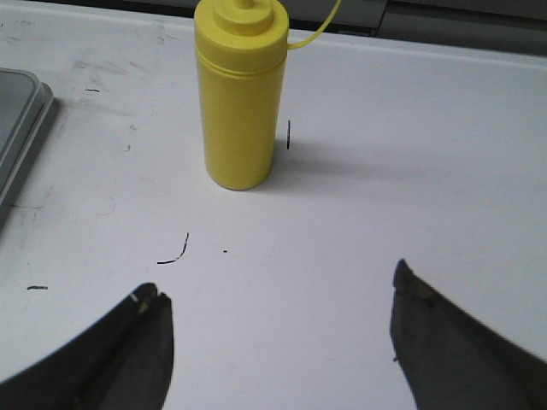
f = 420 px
Question: lateral delta fingertips to the yellow seasoning bottle near <242, 34>
Use m. Leave out the unit. Count left as positive.
Answer: 0.022

Question: Along the approach direction, how far is the yellow seasoning bottle near <242, 34> past the fingertips, in m? Leave out the unit.
Answer: 0.176

